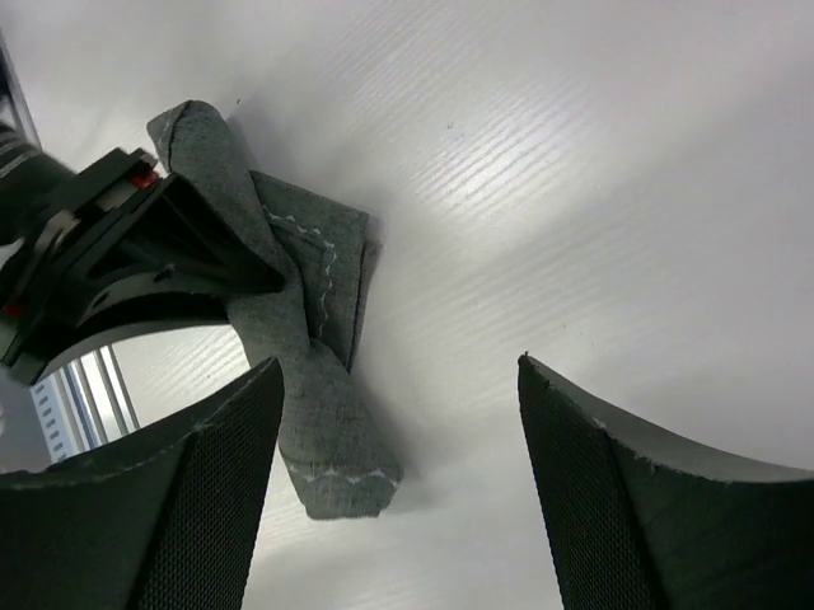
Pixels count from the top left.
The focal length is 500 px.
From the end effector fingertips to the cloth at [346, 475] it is 118 mm.
